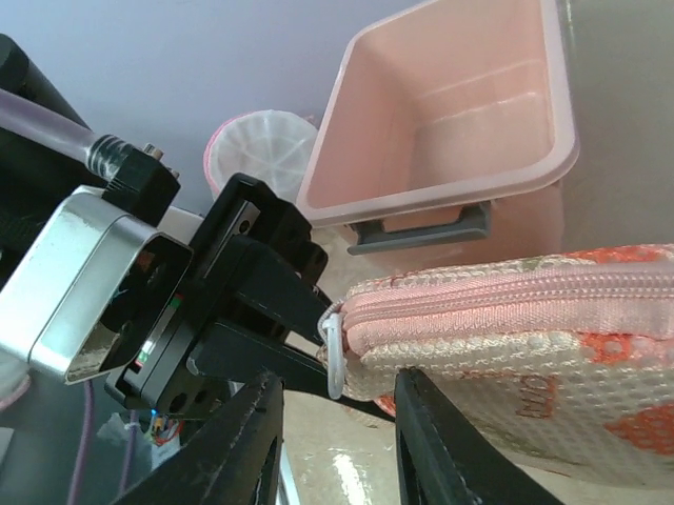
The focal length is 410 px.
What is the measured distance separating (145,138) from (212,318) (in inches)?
22.34

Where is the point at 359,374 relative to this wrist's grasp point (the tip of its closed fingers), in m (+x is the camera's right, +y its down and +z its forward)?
(0.005, 0.001, 0.018)

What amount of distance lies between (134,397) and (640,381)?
151 mm

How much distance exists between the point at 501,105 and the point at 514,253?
24.1cm

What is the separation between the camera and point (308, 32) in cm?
60.9

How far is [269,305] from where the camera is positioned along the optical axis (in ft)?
0.489

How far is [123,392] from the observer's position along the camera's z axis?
0.149 m

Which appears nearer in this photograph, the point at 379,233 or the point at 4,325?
the point at 4,325

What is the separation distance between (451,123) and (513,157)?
0.111 meters

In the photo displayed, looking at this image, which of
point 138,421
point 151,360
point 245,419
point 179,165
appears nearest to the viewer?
point 245,419

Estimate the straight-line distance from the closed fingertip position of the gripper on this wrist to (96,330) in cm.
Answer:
5.9

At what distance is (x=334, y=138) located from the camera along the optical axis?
0.406 m

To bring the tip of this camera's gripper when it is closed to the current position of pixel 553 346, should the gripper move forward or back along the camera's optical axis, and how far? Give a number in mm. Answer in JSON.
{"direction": "back", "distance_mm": 23}

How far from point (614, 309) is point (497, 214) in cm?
23.3

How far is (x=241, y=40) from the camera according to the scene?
0.586m

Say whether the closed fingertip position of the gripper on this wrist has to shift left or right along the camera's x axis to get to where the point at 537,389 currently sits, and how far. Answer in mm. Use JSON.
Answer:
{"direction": "right", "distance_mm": 38}

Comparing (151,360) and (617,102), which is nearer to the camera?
(151,360)

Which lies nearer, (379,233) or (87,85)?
(379,233)

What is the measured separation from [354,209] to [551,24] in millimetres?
211

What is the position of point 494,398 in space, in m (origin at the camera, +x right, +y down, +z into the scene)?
(0.033, 0.031, 0.087)

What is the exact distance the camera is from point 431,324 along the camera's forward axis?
9.0 cm

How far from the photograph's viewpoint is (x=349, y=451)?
364mm

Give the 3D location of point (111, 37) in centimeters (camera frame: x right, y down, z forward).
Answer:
(-29.5, -27.8, 53.1)

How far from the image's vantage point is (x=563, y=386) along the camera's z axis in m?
0.077

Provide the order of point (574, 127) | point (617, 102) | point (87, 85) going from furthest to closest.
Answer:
point (87, 85)
point (617, 102)
point (574, 127)

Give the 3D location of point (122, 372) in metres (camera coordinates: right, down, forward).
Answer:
(-0.079, 0.045, 0.151)

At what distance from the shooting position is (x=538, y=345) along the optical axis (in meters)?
0.074
